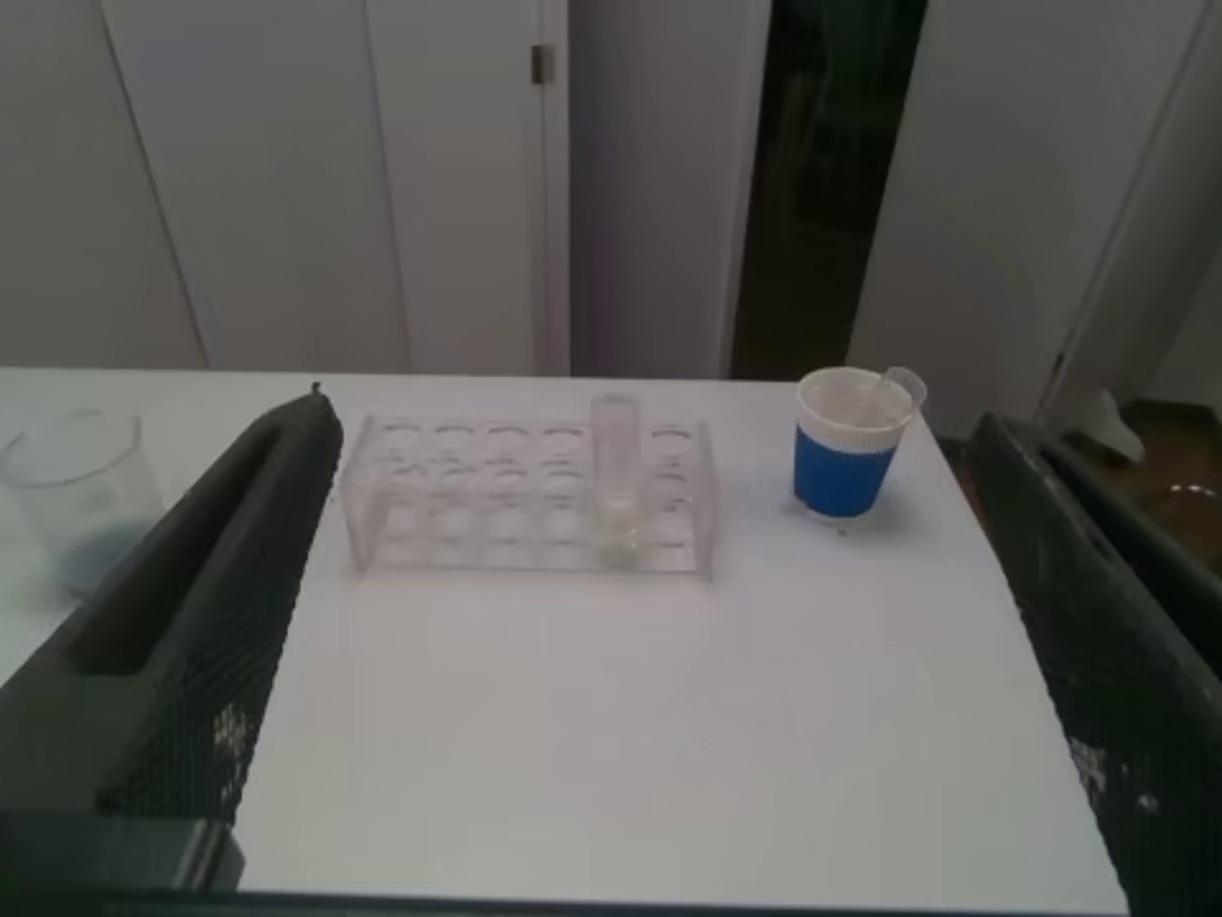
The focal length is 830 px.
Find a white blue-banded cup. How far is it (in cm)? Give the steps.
Pixel: (859, 406)
Endpoints: (856, 516), (862, 371)
Size in the image = sqrt((862 - 856)**2 + (516 - 371)**2) = 145 px
Real size ~ 10.1 cm
Distance from the camera = focal length * real size / size in the image = 830 * 10.1 / 145 = 57.8 cm
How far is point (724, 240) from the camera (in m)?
1.230
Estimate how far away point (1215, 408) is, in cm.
181.4
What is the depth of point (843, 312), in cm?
227.9
